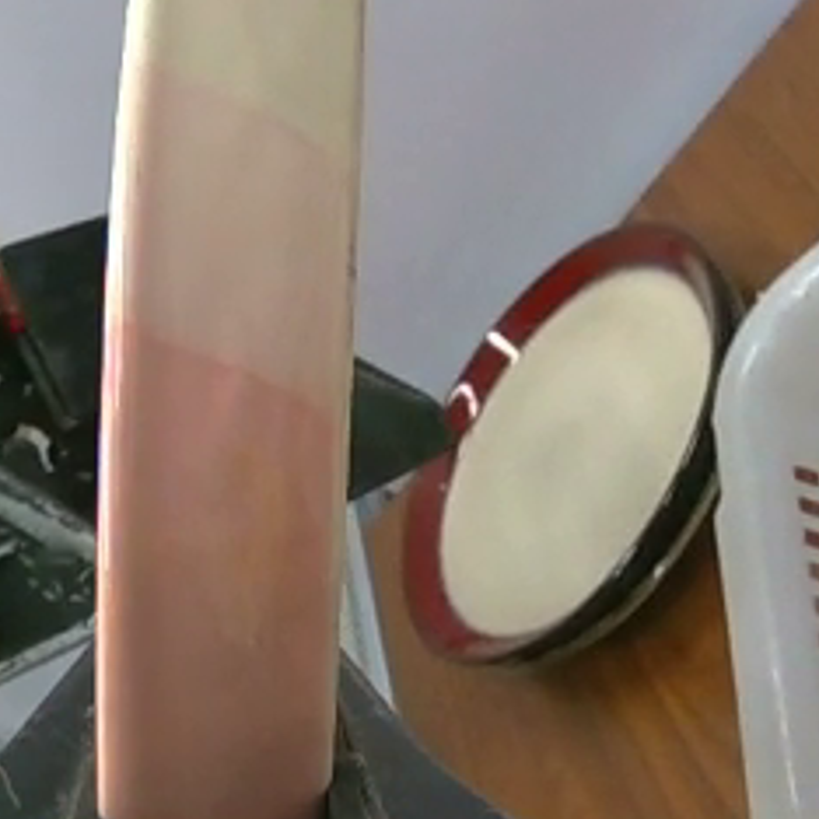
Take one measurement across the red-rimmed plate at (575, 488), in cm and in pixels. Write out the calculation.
True size ≈ 19.6 cm
Edges: (496, 660), (669, 227)
Size in the image = √((669 - 496)² + (660 - 227)²) = 466 px
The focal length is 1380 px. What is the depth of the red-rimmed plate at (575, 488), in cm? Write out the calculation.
Depth = focal length · true size / size in the image = 1380 · 19.6 / 466 = 58.0 cm
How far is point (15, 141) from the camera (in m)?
0.676
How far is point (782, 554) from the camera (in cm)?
34.4
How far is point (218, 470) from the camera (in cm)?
8.8
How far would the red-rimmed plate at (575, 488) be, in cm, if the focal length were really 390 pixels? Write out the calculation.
Depth = focal length · true size / size in the image = 390 · 19.6 / 466 = 16.4 cm
